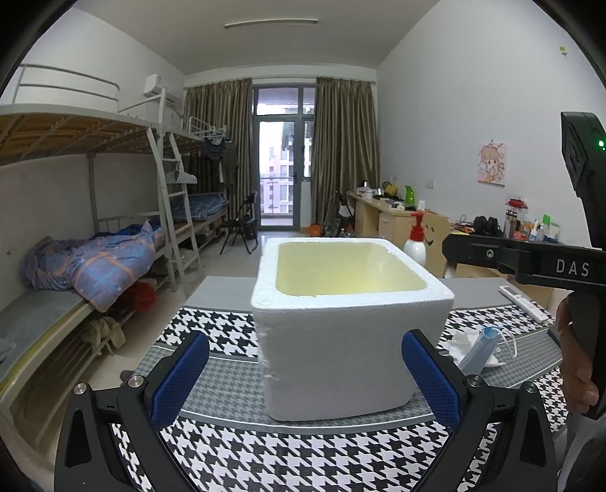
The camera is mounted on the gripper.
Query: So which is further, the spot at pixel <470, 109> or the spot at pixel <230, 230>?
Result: spot at pixel <230, 230>
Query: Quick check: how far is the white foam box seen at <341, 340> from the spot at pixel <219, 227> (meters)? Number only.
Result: 3.34
